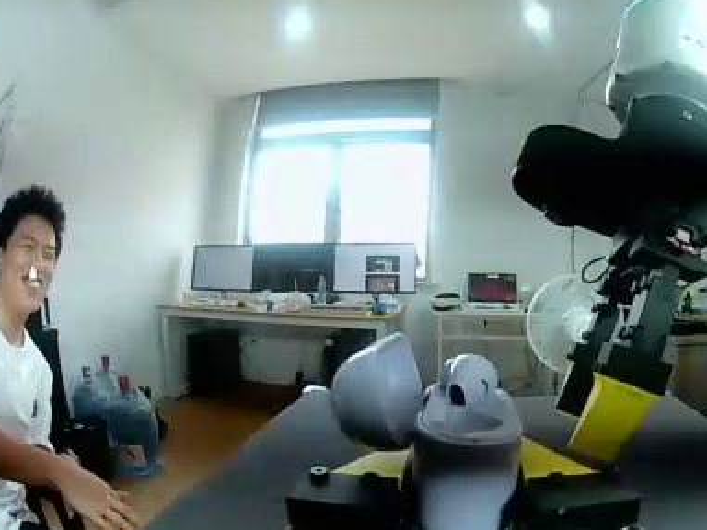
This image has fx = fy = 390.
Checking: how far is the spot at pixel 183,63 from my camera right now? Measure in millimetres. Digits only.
2525
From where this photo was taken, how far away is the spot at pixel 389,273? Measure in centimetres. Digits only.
260.4
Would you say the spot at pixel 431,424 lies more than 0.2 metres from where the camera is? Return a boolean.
False
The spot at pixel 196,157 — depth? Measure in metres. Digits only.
2.922
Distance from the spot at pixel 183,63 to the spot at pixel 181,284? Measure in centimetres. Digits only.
168.2
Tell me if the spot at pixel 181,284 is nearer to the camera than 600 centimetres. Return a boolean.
True
